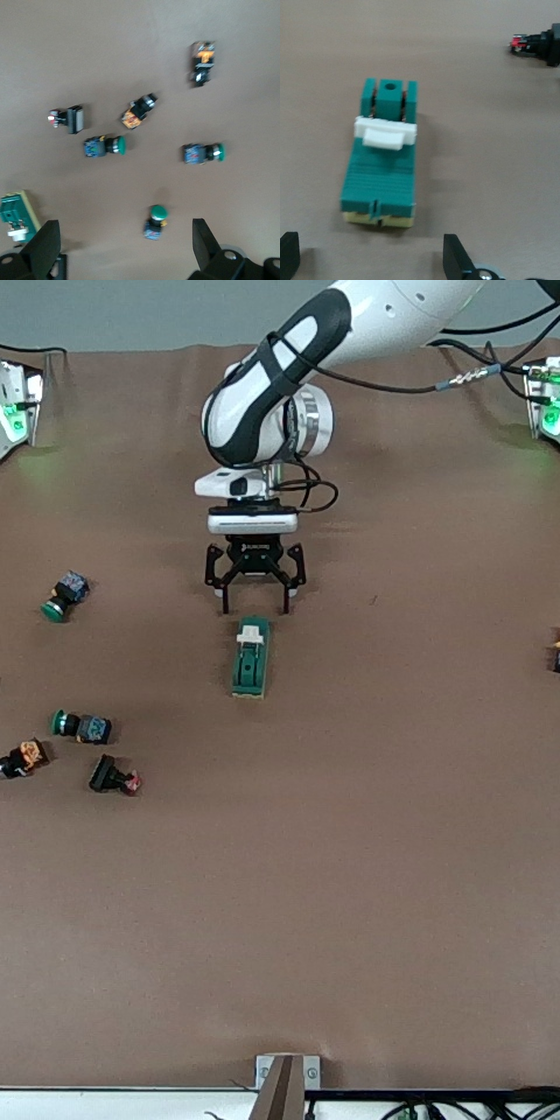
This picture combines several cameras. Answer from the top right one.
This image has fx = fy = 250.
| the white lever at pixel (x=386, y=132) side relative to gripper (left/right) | right |
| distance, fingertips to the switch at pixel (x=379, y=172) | 2.1 inches |
